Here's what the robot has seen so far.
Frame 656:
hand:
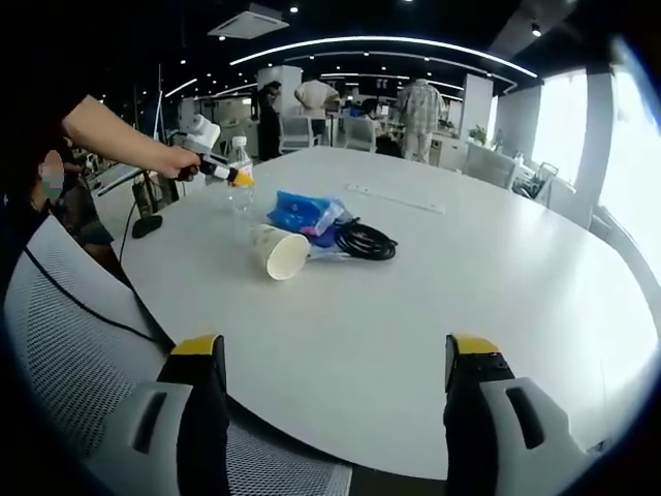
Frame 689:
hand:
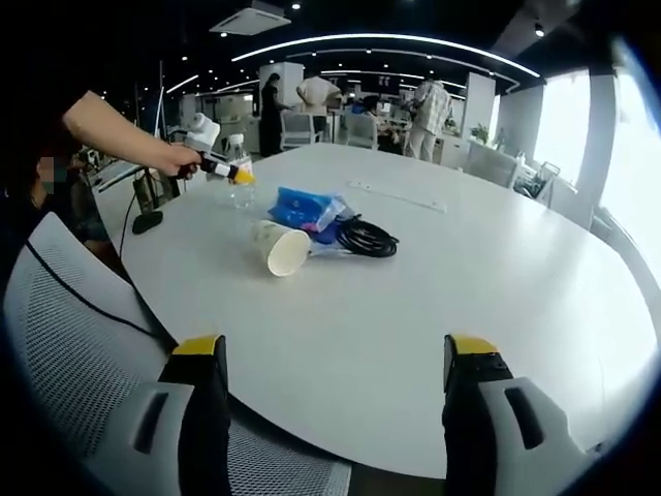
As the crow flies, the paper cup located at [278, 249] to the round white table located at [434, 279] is 24.7 centimeters.
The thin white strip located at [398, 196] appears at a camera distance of 58.5 centimeters.
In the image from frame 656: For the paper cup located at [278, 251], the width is 8.4 centimeters.
